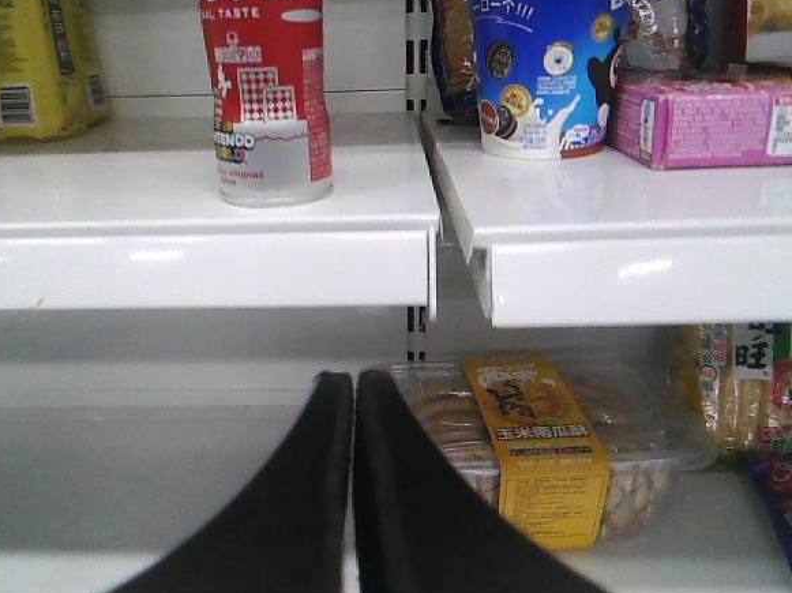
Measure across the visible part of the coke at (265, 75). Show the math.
True size ~ 4.7 cm
Edges: (211, 78), (323, 72)
Size in pixels = sqrt((323 - 211)**2 + (78 - 72)**2) = 112 px
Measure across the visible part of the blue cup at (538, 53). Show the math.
True size ~ 7.4 cm
Edges: (473, 53), (620, 53)
Size in pixels = 620 - 473 = 147 px
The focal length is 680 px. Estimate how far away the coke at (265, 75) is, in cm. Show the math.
Distance from the camera = focal length * true size / size in pixels = 680 * 4.7 / 112 = 28.5 cm
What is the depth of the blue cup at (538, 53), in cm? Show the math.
Distance from the camera = focal length * true size / size in pixels = 680 * 7.4 / 147 = 34.2 cm
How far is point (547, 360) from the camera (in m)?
0.58
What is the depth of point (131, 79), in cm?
59.6
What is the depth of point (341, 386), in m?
0.11
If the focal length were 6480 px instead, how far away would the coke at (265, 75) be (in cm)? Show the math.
Distance from the camera = focal length * true size / size in pixels = 6480 * 4.7 / 112 = 271.9 cm
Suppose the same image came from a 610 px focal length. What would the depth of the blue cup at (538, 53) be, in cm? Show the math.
Distance from the camera = focal length * true size / size in pixels = 610 * 7.4 / 147 = 30.7 cm
